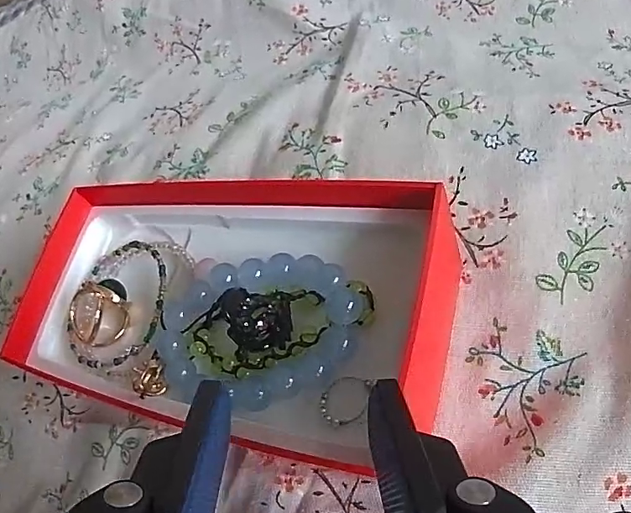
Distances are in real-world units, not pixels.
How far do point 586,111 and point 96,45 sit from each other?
429 millimetres

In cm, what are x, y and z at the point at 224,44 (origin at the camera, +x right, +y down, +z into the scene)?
(-7.1, -16.8, 38.0)

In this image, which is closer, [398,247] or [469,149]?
[398,247]

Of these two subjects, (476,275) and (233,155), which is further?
(233,155)

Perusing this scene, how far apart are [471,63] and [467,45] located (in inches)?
0.93

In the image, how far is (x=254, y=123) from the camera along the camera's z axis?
295mm

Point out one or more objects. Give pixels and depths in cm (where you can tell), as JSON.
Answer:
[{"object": "red box", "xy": [438, 276], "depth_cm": 16.0}, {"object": "blue bead bracelet", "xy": [268, 327]}, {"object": "small silver ring", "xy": [344, 402]}]

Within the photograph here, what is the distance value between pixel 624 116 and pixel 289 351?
0.644ft

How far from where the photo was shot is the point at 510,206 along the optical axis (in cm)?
21.2

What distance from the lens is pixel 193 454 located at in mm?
87

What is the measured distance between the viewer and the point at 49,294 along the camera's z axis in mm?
223

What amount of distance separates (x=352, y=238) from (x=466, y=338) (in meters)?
0.06

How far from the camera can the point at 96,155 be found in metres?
0.34

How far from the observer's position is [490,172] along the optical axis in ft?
0.73

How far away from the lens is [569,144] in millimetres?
217

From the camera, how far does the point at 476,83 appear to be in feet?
0.85

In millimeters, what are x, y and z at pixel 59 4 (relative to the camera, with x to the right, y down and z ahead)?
(-265, -264, 443)

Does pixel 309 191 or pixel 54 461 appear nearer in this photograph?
pixel 309 191
